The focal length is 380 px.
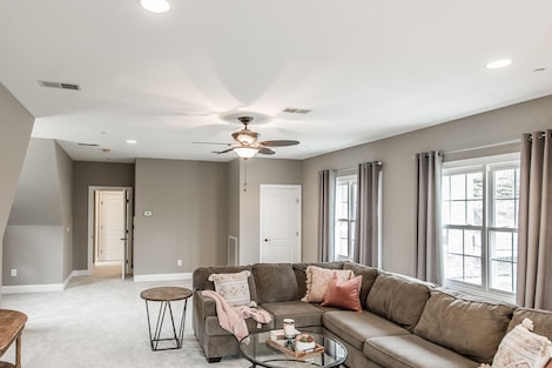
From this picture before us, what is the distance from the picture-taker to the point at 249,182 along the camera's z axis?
776cm

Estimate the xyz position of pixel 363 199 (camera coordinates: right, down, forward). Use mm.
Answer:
(1317, 241, 5934)

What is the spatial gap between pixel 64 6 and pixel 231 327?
3005 millimetres

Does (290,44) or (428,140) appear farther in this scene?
(428,140)

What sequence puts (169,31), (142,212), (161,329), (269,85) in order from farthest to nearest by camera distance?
(142,212) > (161,329) > (269,85) > (169,31)

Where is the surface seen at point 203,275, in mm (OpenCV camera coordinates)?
(-846, 1070, 4366)

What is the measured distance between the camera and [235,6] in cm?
205

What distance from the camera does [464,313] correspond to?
122 inches

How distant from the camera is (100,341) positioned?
168 inches

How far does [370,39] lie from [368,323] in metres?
2.57

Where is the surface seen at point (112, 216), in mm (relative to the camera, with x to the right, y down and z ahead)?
(-4766, 957, 10774)

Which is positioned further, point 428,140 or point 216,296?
point 428,140

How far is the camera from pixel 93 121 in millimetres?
4522

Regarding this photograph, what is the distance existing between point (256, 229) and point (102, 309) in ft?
10.7

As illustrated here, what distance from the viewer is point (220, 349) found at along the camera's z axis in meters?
3.74

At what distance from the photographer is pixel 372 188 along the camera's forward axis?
19.1ft

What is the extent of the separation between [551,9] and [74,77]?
10.4ft

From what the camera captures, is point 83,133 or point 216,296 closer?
point 216,296

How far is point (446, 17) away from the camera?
2.23m

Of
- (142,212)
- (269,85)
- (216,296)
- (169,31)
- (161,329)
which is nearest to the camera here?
(169,31)

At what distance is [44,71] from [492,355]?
12.9ft

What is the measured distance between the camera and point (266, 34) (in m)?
2.38

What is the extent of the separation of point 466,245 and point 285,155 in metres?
3.81
